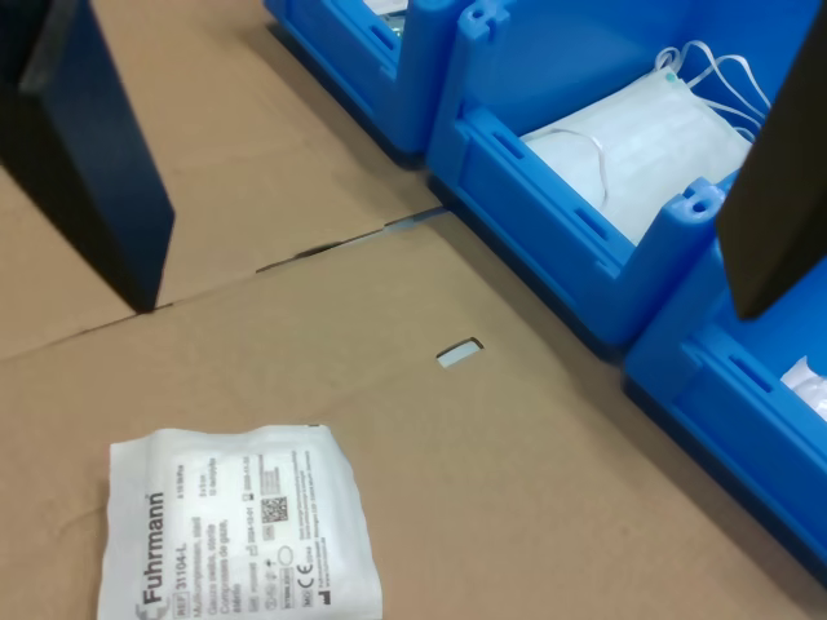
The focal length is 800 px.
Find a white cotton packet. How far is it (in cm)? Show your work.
Position in the image: (242, 528)
Edges: (107, 522), (366, 522)
Size in pixels = 366 - 107 = 259 px
Physical size ≈ 8.3 cm
Depth = focal length · physical size / size in pixels = 800 · 8.3 / 259 = 25.6 cm
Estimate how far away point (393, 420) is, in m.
0.339
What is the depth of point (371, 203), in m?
0.428
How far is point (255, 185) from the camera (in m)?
0.409
